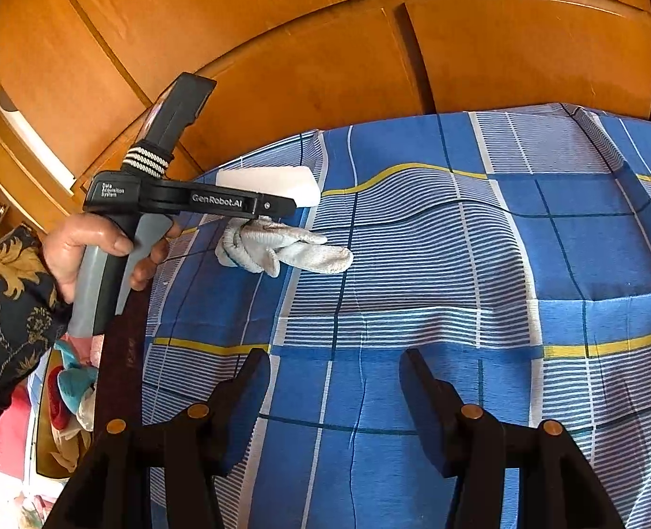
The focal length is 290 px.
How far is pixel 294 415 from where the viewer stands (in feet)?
0.54

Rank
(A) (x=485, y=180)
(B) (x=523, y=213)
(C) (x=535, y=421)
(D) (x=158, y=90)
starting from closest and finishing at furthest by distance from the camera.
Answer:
(C) (x=535, y=421) → (B) (x=523, y=213) → (A) (x=485, y=180) → (D) (x=158, y=90)

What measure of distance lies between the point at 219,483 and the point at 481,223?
25.2 cm

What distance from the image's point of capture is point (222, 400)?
8.1 cm

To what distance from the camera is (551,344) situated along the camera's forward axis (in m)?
0.12

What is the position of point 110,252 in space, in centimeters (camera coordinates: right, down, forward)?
(-14.0, -0.9, 15.2)

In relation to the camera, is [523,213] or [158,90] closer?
[523,213]

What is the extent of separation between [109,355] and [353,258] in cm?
24.5

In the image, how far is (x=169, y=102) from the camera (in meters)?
0.15

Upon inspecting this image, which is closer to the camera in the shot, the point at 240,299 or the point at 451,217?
the point at 451,217

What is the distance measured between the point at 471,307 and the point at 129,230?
0.22 meters

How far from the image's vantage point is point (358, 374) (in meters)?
0.17

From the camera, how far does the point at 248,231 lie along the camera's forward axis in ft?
0.72

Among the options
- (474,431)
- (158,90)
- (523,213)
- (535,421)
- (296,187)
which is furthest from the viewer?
(158,90)

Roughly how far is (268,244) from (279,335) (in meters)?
0.07

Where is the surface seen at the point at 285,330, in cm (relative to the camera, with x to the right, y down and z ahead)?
(-2.9, 4.7, 20.3)

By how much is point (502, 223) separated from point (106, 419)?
34.5cm

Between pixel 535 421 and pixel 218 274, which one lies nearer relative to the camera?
pixel 535 421

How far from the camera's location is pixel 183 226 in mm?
377

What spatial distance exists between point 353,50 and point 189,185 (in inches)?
9.99

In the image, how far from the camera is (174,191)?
15.9 centimetres

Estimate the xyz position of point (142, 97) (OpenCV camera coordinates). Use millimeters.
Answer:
(-292, -268, 341)

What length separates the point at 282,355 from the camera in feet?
0.63
